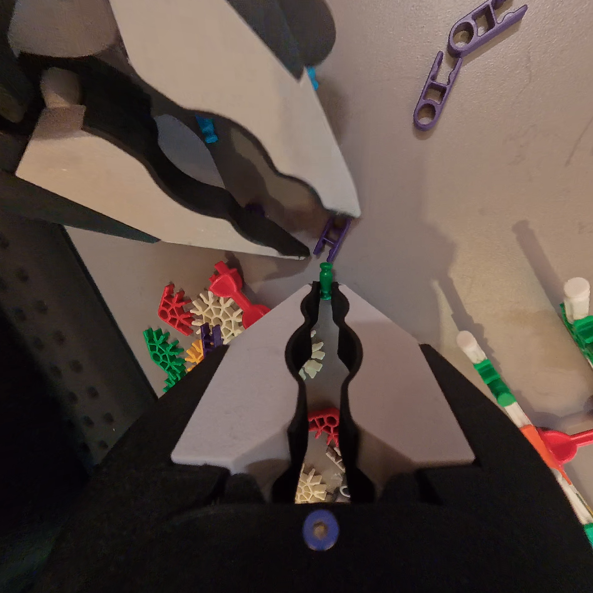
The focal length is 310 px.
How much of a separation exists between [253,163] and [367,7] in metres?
0.074

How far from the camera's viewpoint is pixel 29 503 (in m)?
0.216

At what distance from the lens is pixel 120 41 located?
8.0 cm

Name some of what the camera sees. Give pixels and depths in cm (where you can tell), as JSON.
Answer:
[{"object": "red rod", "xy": [587, 435], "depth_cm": 12.2}, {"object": "table", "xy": [555, 185], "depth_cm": 11.3}, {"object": "short green rod", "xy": [325, 279]}, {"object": "purple clip", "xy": [331, 239], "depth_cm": 15.2}]

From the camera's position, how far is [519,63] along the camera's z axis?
0.109m

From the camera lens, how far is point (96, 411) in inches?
9.13

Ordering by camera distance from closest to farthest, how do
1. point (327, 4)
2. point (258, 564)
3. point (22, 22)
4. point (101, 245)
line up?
point (258, 564) → point (22, 22) → point (327, 4) → point (101, 245)

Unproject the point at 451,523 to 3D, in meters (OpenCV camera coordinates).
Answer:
(0.025, 0.037, 0.046)

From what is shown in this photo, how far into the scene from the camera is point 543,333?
0.419ft

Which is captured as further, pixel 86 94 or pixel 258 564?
pixel 86 94

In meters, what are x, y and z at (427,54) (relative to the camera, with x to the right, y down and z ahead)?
(0.050, -0.090, 0.118)

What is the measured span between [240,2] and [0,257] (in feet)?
0.748

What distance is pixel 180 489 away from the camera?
0.058 meters

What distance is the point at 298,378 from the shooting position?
0.083m

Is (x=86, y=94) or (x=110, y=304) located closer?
(x=86, y=94)

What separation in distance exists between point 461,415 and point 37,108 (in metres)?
0.133

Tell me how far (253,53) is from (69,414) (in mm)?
273

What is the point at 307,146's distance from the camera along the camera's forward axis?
0.329ft
